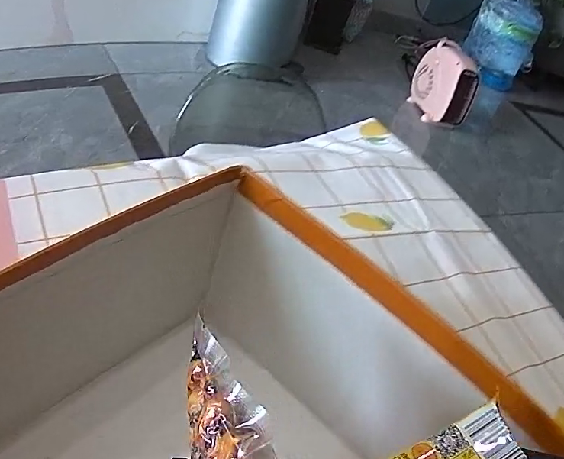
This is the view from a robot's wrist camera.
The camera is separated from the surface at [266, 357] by 33.1 centimeters.
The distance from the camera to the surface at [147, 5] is 153.0 centimeters.
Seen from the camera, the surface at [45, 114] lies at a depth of 120.5 centimeters.
